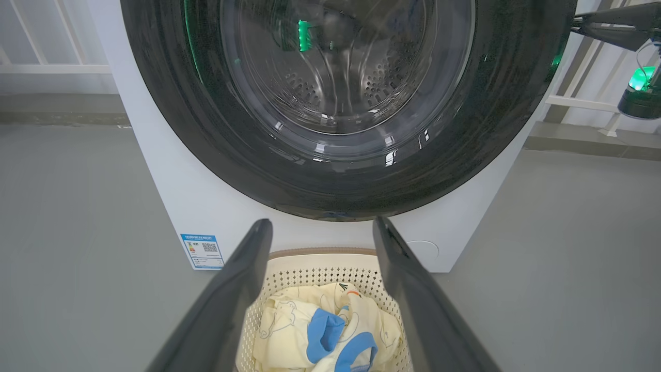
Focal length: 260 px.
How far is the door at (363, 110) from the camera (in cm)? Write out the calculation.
Physical span ≈ 44.7 cm
Edges: (160, 110), (534, 110)
Span in the image = 534 - 160 = 374 px
Distance from the camera = focal length × physical span / span in the image = 260 × 44.7 / 374 = 31.1 cm
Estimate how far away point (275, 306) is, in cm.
42.6
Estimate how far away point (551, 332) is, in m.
0.490
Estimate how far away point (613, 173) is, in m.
1.049
